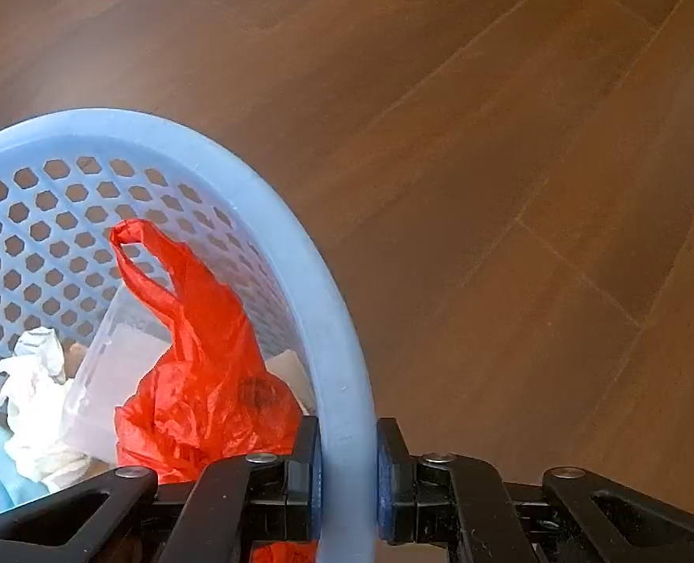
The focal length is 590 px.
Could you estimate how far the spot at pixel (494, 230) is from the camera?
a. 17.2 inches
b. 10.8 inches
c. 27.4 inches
a.
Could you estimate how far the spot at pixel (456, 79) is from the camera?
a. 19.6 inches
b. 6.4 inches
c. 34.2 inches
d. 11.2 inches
a.
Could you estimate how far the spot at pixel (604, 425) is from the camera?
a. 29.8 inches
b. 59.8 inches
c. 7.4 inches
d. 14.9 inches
d.
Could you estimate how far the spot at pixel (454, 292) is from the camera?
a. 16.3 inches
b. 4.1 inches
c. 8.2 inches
a.
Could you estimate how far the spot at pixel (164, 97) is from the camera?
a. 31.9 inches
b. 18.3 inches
b.
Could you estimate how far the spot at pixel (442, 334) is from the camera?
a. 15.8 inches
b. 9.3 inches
a.
